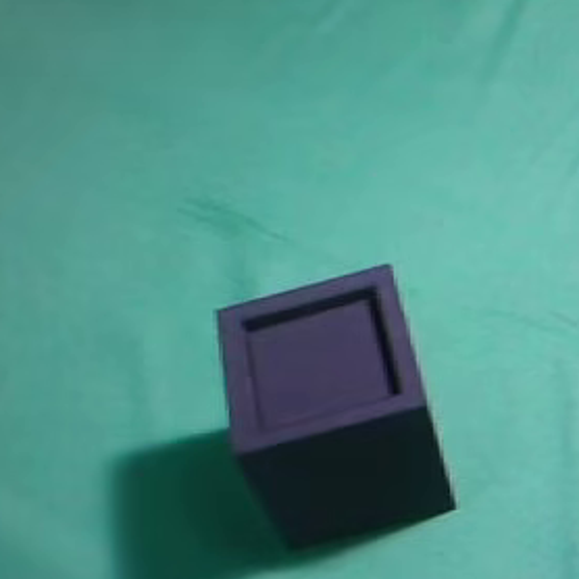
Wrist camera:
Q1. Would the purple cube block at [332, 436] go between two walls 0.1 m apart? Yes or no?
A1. yes

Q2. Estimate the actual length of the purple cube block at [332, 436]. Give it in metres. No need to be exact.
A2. It's about 0.11 m long.

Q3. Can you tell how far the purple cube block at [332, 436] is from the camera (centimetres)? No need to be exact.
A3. The purple cube block at [332, 436] sits about 41 cm away.

